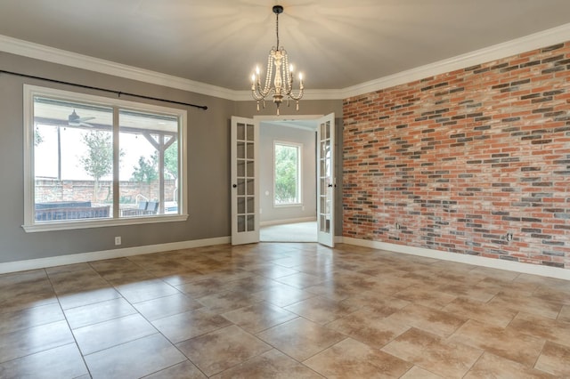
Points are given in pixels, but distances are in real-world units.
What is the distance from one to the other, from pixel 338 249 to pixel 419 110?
2574 millimetres

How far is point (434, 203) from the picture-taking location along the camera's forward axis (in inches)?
179

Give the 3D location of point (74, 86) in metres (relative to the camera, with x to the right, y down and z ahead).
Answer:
(-2.90, -1.41, 4.18)

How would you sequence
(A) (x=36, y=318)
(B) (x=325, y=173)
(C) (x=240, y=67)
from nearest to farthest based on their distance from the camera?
(A) (x=36, y=318), (C) (x=240, y=67), (B) (x=325, y=173)

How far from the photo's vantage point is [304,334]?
220 centimetres

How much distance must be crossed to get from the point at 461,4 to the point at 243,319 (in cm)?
362

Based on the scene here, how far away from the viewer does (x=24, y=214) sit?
380 centimetres

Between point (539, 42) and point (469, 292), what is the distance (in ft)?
10.1

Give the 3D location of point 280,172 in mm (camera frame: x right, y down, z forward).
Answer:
(-120, -519, 9078)

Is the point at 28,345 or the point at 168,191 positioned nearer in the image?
the point at 28,345

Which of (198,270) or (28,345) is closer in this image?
(28,345)

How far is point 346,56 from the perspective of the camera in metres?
4.24

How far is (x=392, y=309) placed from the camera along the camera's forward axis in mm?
2668

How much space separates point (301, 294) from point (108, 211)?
3260 mm

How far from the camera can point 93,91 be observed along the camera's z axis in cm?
433

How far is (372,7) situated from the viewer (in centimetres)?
305

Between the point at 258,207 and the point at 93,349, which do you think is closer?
the point at 93,349

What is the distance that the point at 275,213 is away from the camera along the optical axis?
877cm

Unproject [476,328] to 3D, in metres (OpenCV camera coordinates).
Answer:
(1.46, 1.06, 2.30)

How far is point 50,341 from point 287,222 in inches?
276

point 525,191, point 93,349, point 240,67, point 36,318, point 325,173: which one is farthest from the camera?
point 325,173

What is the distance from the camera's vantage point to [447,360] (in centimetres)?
188

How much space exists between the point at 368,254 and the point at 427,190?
1.33 m
